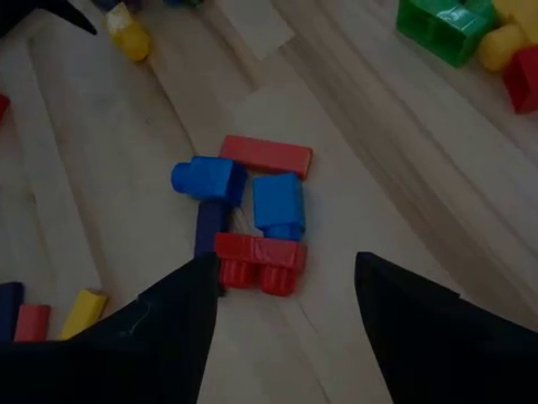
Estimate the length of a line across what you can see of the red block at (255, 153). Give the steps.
True span ≈ 7.7 cm
Edge pixels: (222, 147), (310, 164)
Span in the image = √((310 − 222)² + (164 − 147)²) = 90 px
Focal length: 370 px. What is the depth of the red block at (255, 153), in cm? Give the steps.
Distance = focal length × true span ÷ span in the image = 370 × 7.7 ÷ 90 = 31.7 cm
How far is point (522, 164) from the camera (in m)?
0.247
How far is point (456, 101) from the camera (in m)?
0.273
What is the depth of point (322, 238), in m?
0.279
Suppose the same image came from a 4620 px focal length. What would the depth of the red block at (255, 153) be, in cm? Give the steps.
Distance = focal length × true span ÷ span in the image = 4620 × 7.7 ÷ 90 = 395.3 cm
